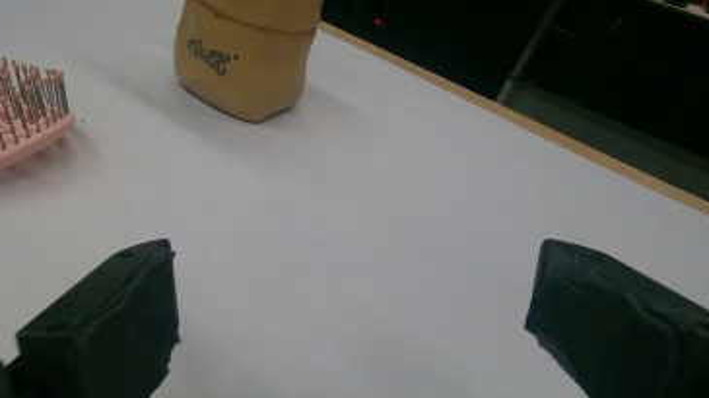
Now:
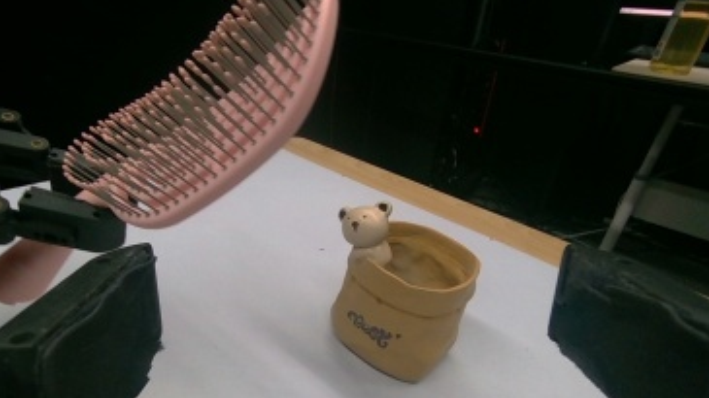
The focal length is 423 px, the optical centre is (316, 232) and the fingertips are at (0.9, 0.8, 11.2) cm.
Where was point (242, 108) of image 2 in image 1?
out of view
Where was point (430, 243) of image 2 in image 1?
out of view
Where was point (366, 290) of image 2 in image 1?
[204, 4]
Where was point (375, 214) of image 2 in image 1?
out of view
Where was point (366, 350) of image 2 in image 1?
[206, 86]
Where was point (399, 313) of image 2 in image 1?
[236, 27]
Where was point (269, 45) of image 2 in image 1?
out of view
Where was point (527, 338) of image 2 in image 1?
[379, 117]
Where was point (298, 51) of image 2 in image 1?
out of view
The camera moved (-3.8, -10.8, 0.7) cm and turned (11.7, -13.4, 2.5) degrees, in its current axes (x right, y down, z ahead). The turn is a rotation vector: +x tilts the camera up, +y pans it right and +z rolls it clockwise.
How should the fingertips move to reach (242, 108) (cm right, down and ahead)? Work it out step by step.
In image 1: out of view, so can't triangulate
Depth: about 14.2 cm
Right of the camera = (x - centre x) * depth / focal length = (242 - 316) * 14.2 / 423 = -2.5 cm
Down from the camera = (y - centre y) * depth / focal length = (108 - 232) * 14.2 / 423 = -4.2 cm
Offset = (right, down, depth) - fingertips = (-2.5, -4.2, 14.2) - (0.9, 0.8, 11.2) = (-3.4, -5.0, 3.0) cm
Between the fingers? no
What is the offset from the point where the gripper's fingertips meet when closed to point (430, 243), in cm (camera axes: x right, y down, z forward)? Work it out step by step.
In image 1: out of view, so can't triangulate
Depth: about 28.3 cm
Right of the camera = (x - centre x) * depth / focal length = (430 - 316) * 28.3 / 423 = 7.6 cm
Down from the camera = (y - centre y) * depth / focal length = (243 - 232) * 28.3 / 423 = 0.7 cm
Offset = (right, down, depth) - fingertips = (7.6, 0.7, 28.3) - (0.9, 0.8, 11.2) = (6.7, -0.1, 17.1) cm
Between the fingers? no
